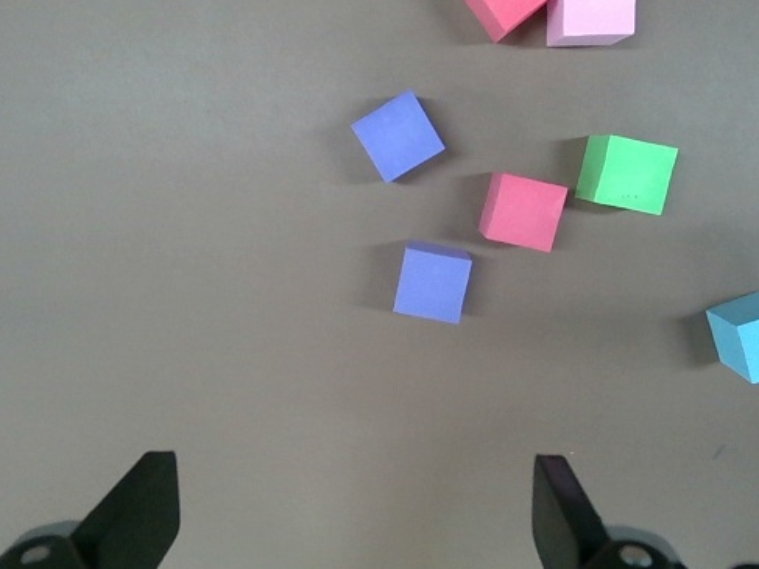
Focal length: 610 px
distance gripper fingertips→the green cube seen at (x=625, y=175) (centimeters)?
~44.3 cm.
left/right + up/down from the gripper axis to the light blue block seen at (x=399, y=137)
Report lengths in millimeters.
Right 15 mm, up 137 mm.
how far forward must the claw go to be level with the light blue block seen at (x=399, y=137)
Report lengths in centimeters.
~37.5 cm.
